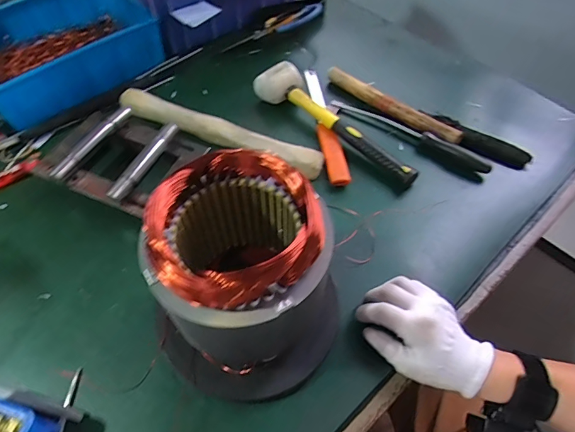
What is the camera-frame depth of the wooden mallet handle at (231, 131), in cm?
57.4
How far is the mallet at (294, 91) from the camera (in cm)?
57.2
